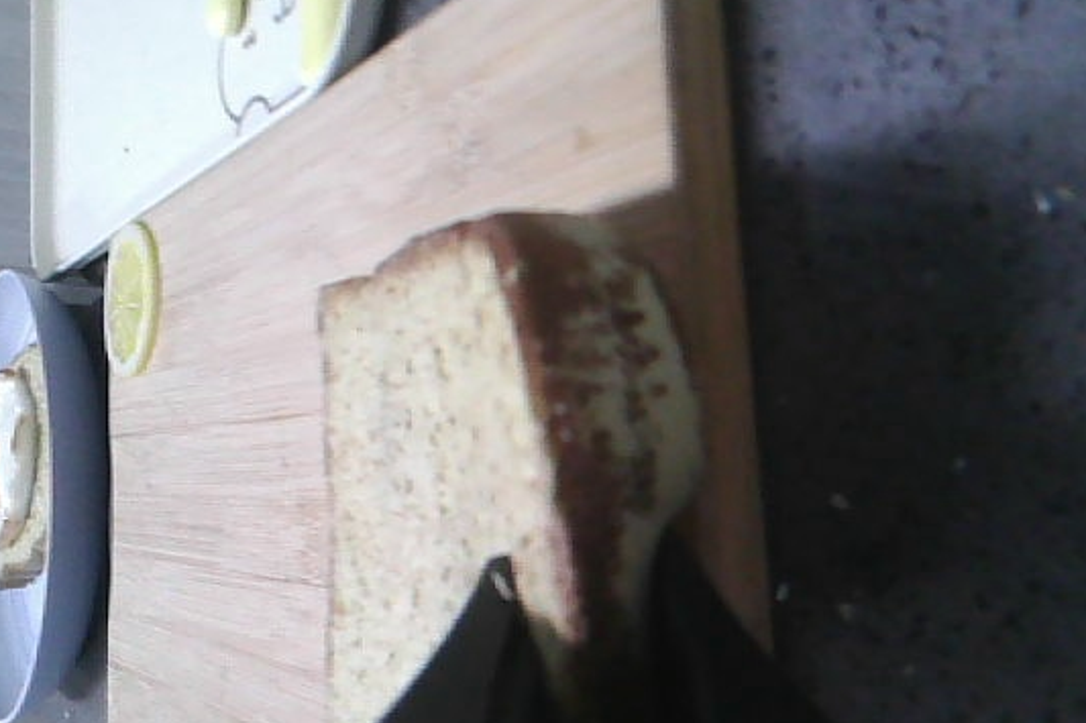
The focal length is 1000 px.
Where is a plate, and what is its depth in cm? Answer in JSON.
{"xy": [15, 632], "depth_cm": 55.7}
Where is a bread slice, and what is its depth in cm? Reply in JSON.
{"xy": [512, 406], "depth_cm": 10.3}
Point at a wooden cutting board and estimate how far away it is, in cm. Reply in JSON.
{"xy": [567, 86], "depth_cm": 19.0}
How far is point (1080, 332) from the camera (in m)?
0.132
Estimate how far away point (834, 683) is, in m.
0.157
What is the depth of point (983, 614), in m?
0.139
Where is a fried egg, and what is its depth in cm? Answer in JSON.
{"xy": [1, 473], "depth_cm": 48.0}
